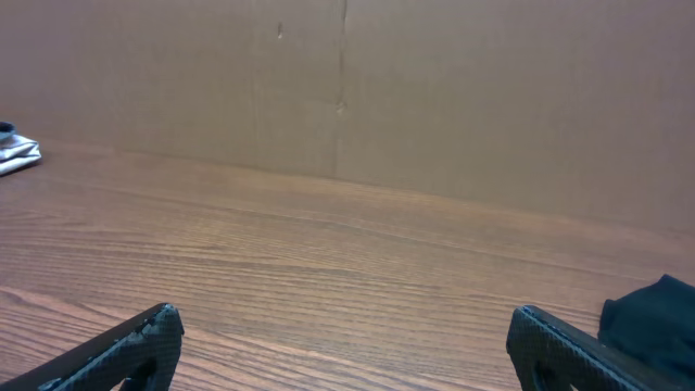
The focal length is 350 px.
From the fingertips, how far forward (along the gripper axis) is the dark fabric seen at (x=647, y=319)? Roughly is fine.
around 179 millimeters

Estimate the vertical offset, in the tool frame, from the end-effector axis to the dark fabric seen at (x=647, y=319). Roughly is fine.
down 172 millimeters

